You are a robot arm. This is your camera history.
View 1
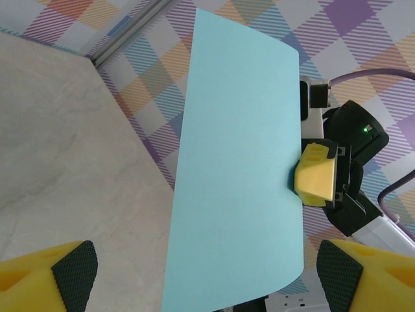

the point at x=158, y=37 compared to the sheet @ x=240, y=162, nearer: The sheet @ x=240, y=162.
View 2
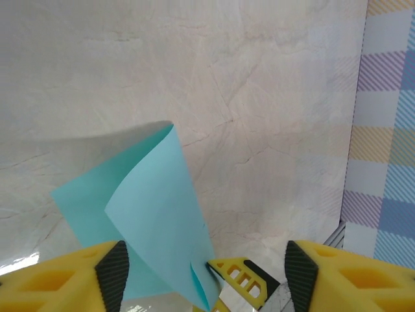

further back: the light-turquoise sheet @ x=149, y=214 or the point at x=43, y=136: The light-turquoise sheet @ x=149, y=214.
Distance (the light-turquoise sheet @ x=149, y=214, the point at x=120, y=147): 0.055 m.
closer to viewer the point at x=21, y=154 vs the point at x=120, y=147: The point at x=21, y=154.
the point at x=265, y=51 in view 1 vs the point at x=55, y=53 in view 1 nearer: The point at x=265, y=51 in view 1.
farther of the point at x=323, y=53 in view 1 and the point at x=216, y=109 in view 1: The point at x=323, y=53 in view 1.
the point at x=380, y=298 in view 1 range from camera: 0.062 m.
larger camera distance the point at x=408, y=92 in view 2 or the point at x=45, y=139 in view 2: The point at x=408, y=92 in view 2.
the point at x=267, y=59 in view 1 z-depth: 0.185 m.
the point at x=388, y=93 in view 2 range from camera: 0.610 m.
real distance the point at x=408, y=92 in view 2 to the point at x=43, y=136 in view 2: 0.732 m.
